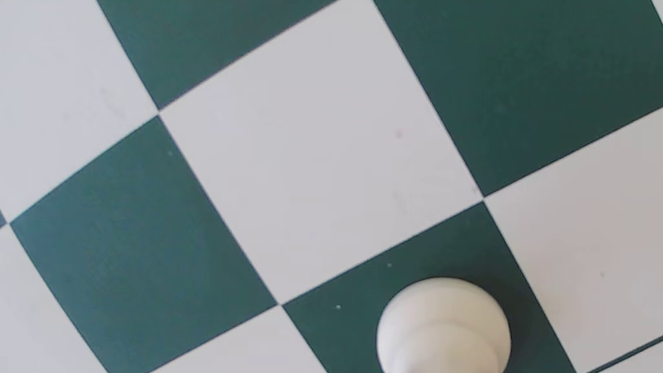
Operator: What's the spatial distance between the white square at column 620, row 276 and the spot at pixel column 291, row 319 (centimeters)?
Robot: Somewhere around 5.3 centimetres.
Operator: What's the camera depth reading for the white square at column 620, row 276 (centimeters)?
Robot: 11.9 centimetres from the camera.
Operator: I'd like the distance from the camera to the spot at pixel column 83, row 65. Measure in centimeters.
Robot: Its depth is about 11.7 centimetres.
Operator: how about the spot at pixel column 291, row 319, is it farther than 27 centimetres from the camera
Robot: No
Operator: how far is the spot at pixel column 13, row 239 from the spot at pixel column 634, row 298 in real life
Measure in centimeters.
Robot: Close to 10.5 centimetres.
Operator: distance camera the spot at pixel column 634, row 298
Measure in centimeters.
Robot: Maybe 11.9 centimetres.
